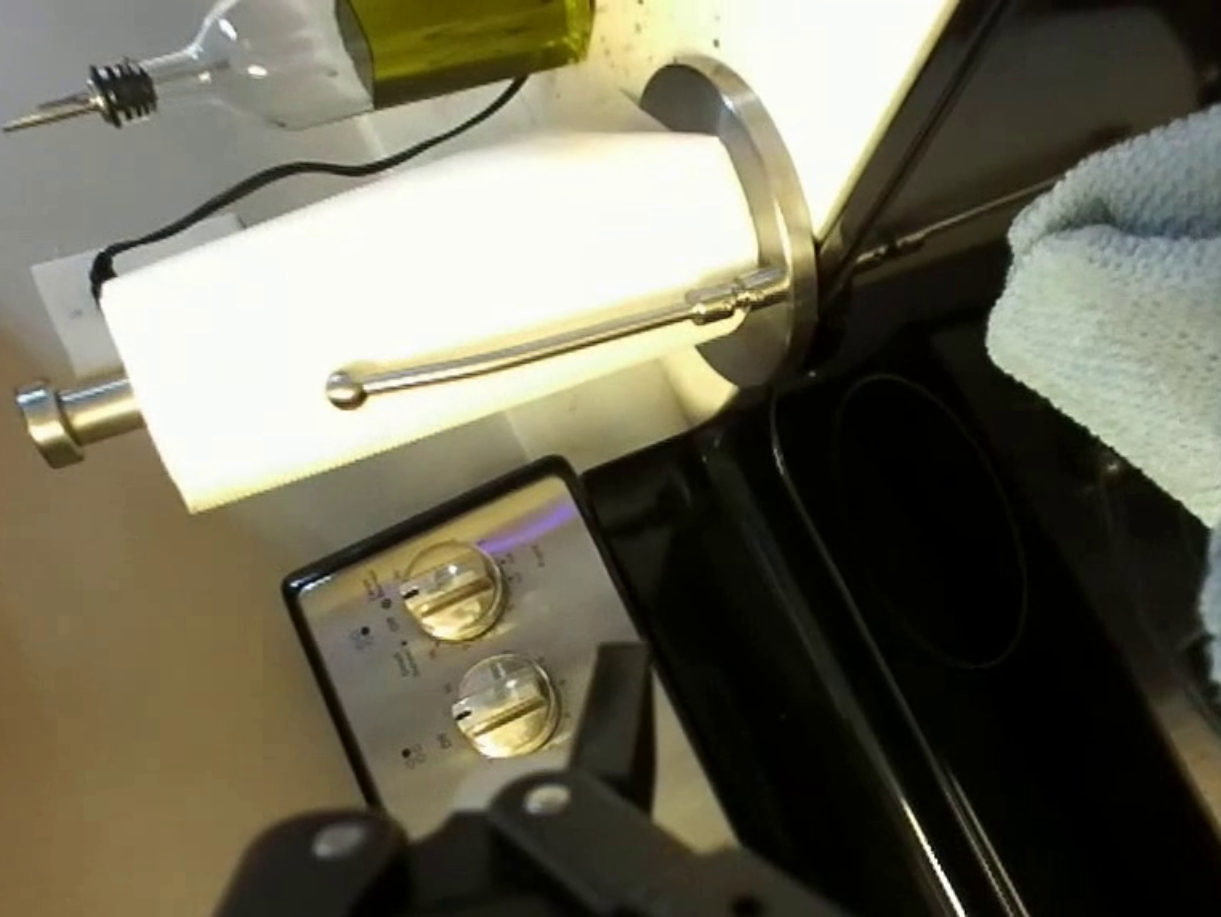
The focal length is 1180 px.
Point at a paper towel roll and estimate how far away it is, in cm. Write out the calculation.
Pixel: (553, 230)
Edge pixels: (138, 398), (740, 193)
Size in the image = √((740 − 138)² + (398 − 193)²) = 636 px
True size ≈ 28.0 cm
Distance = focal length × true size / size in the image = 1180 × 28.0 / 636 = 51.9 cm
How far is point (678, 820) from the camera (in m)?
0.590
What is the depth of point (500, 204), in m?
0.533
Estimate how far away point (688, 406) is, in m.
0.770
